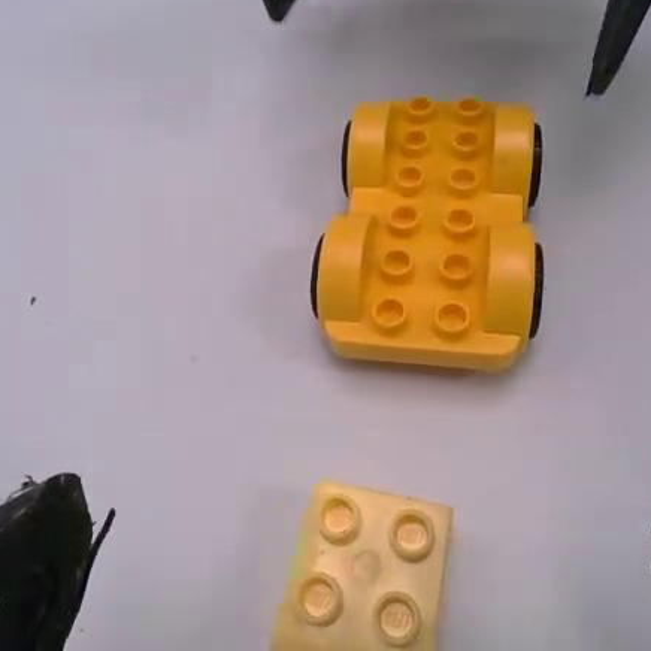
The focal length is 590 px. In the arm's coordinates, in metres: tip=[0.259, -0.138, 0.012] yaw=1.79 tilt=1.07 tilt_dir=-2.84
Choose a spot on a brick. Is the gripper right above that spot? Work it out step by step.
Brick: pixel (366, 572)
Where the gripper would land: (396, 554)
Error right in the picture ≈ -0.007 m
Error up in the picture ≈ -0.004 m
Picture right, in the arm's axes = (cos(yaw), sin(yaw)) = (cos(1.79), sin(1.79)) = (-0.217, 0.976)
Picture up, in the arm's axes = (-sin(yaw), cos(yaw)) = (-0.976, -0.217)
Move = error right × picture right + error up × picture up = -0.007 × (-0.217, 0.976) + (-0.004) × (-0.976, -0.217) = (0.005, -0.006) m
Goal = tip + move = (0.259, -0.138) + (0.005, -0.006) = (0.264, -0.144) m
Length of the move = √(0.005² + (-0.006)²) = 0.008 m
Lined up (within 0.02 m)? 0.008 < 0.02, so yes
